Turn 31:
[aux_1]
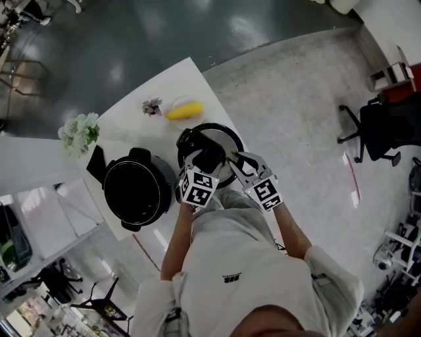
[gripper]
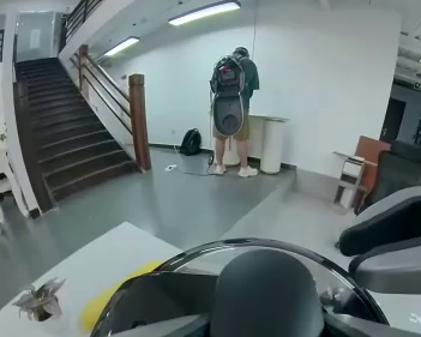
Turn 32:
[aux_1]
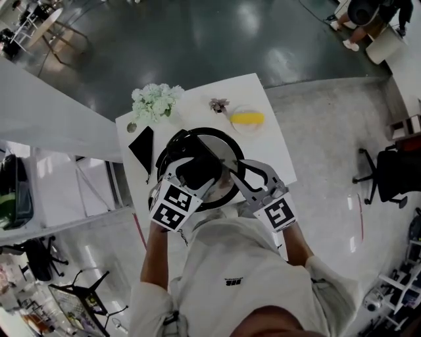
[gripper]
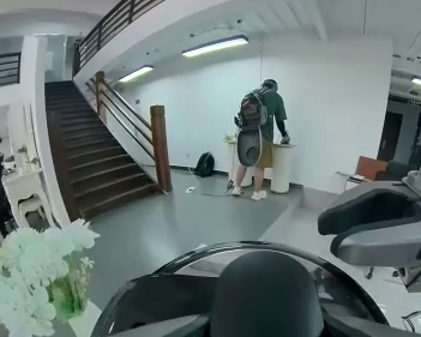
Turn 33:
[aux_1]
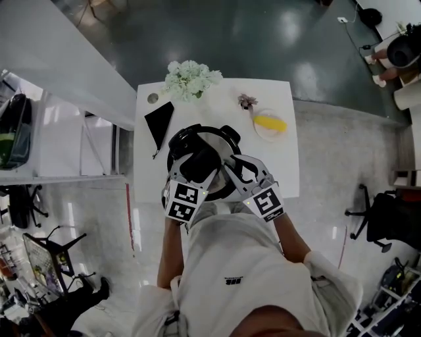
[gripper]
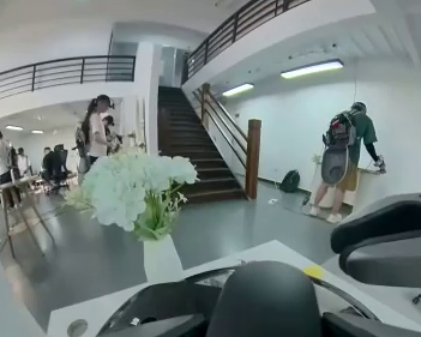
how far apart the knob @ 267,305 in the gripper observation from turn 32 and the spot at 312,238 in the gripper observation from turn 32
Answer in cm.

approximately 219 centimeters

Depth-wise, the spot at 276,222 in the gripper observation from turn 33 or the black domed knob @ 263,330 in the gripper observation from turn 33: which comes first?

the black domed knob @ 263,330 in the gripper observation from turn 33

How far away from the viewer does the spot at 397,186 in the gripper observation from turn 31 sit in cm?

approximately 108 centimeters

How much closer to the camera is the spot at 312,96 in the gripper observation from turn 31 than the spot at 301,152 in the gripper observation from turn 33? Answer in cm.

113 centimeters

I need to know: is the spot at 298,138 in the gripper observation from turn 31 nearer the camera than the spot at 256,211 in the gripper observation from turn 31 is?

no

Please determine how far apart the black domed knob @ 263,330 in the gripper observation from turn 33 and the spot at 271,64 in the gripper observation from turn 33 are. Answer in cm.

approximately 428 centimeters

